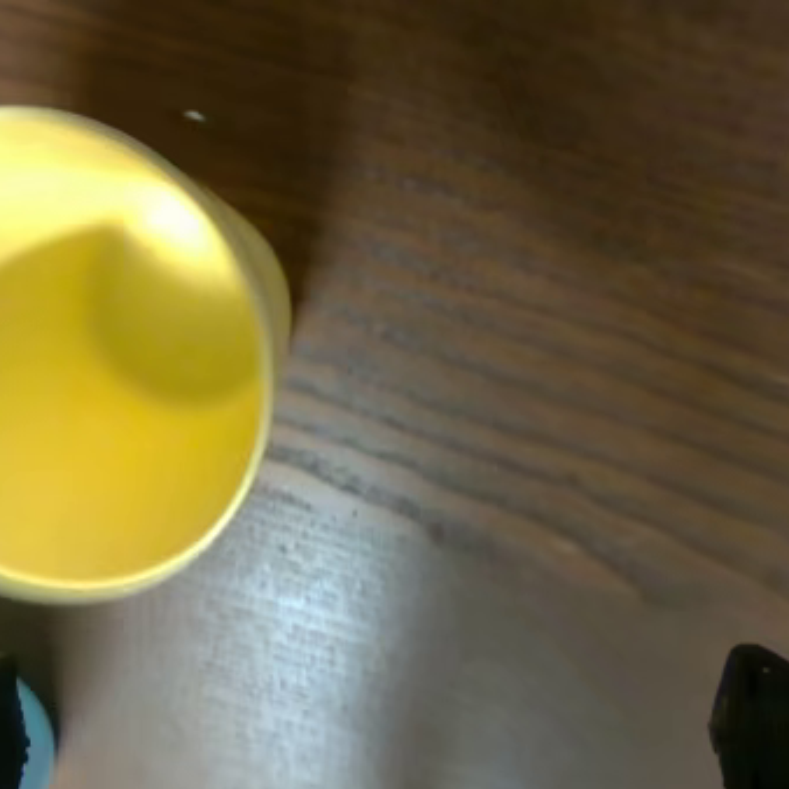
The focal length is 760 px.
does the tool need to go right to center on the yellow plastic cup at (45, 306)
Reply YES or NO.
NO

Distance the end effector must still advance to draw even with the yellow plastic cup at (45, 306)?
Approximately 10.2cm.

